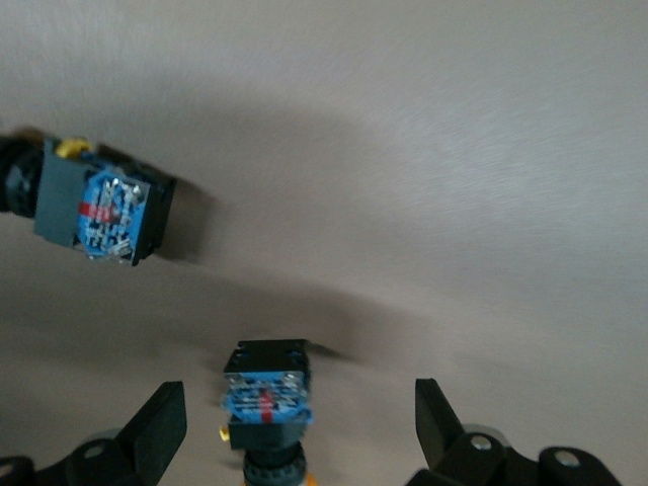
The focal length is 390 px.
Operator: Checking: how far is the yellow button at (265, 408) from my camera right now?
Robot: Around 6.4 inches.
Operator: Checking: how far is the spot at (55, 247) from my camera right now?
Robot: Around 7.0 inches.
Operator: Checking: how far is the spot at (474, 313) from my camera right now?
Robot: Around 7.2 inches.
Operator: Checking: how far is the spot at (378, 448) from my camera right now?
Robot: Around 7.9 inches.
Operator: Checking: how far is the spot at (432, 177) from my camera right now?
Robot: Around 6.6 inches.
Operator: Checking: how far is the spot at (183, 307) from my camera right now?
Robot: Around 7.2 inches.
